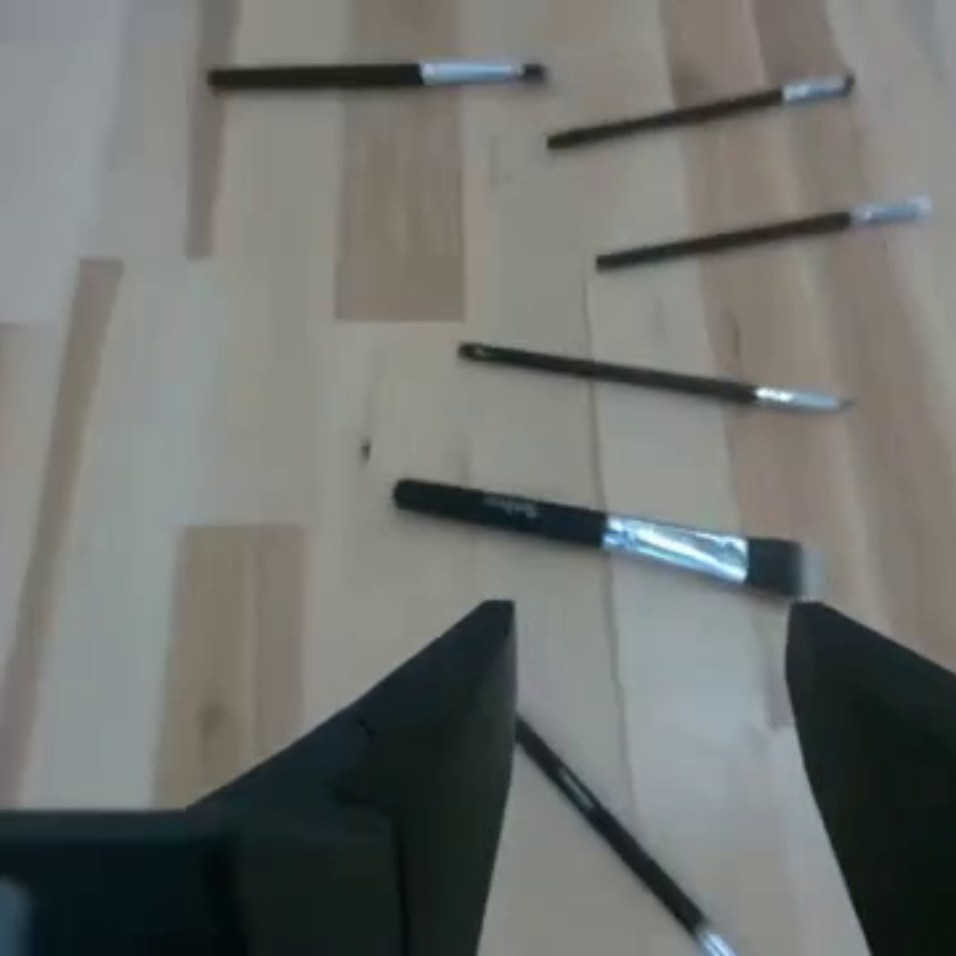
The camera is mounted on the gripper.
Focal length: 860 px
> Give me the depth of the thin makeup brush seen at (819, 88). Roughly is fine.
36 centimeters.
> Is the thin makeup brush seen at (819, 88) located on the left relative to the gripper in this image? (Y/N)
N.
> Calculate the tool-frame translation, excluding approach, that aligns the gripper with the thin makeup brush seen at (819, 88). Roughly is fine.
Right by 9 centimeters; up by 8 centimeters.
